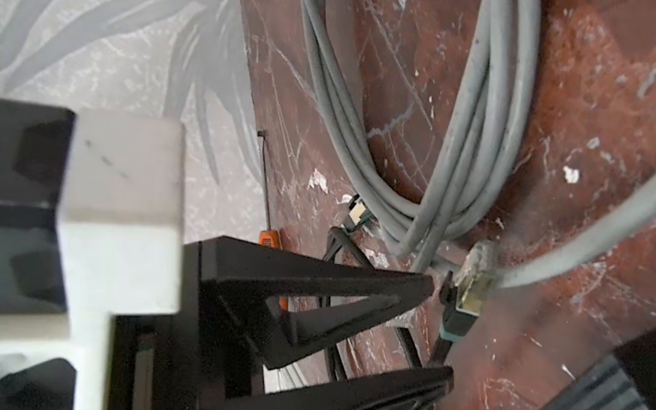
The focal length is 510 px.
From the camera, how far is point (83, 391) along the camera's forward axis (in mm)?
128

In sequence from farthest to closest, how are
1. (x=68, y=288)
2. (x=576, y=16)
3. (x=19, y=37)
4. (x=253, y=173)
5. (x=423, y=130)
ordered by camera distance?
(x=253, y=173) → (x=19, y=37) → (x=423, y=130) → (x=576, y=16) → (x=68, y=288)

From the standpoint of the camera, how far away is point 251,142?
667mm

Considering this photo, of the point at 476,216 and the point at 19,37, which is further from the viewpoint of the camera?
the point at 19,37

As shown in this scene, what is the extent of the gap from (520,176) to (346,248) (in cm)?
19.4

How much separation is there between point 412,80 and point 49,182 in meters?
0.17

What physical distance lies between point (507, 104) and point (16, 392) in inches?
6.81

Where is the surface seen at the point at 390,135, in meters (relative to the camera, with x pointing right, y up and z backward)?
(0.034, 0.034, -0.269)

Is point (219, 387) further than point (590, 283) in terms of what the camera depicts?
Yes

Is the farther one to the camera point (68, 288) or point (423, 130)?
point (423, 130)

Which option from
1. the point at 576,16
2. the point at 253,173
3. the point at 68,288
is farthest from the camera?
the point at 253,173

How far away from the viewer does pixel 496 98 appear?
15.3 centimetres

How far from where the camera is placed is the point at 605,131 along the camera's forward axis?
13.1 centimetres

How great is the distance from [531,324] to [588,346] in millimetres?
28

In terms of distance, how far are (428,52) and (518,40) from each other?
75 millimetres

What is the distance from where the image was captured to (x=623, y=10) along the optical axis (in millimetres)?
122

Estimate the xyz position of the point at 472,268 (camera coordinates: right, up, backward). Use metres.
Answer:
(0.046, -0.019, -0.156)

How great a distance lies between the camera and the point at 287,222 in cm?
53.5

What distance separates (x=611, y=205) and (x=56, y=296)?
0.440 ft

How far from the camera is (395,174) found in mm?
268

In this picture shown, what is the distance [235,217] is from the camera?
0.68 m

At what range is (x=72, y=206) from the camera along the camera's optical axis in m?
0.10

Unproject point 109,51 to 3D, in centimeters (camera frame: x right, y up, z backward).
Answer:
(-22.1, 14.9, -60.8)
